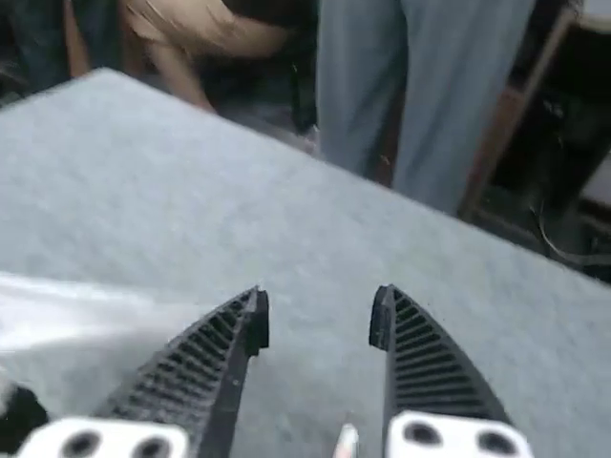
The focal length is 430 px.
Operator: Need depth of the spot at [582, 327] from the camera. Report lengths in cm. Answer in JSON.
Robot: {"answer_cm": 36.1}
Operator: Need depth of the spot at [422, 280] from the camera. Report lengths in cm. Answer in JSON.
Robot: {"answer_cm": 38.4}
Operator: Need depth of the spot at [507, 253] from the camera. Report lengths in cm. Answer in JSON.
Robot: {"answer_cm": 41.0}
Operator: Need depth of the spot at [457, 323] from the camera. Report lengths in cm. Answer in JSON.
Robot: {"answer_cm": 35.7}
